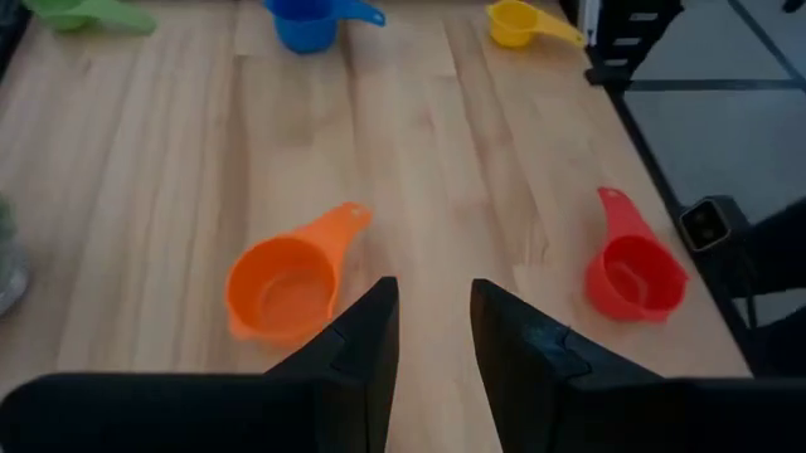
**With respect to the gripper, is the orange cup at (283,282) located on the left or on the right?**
Left

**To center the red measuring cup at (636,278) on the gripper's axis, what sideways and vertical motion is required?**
Right: 21 cm, down: 12 cm

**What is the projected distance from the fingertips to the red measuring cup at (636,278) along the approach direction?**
Approximately 26 cm

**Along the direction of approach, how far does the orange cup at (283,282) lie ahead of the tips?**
Approximately 23 cm

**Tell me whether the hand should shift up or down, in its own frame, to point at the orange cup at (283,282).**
Down

